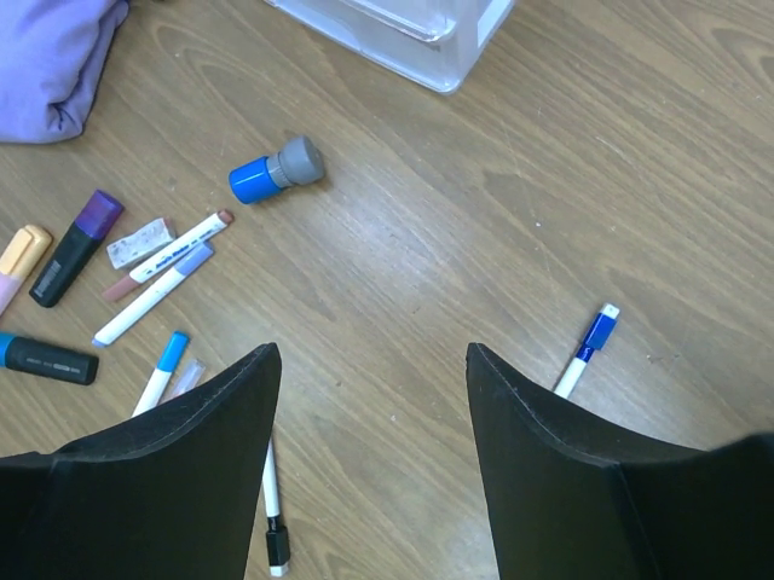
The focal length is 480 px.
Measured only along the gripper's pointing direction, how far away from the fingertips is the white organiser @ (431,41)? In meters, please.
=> 0.211 m
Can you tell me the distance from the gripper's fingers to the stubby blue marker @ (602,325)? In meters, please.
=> 0.211 m
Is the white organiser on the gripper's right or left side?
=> Right
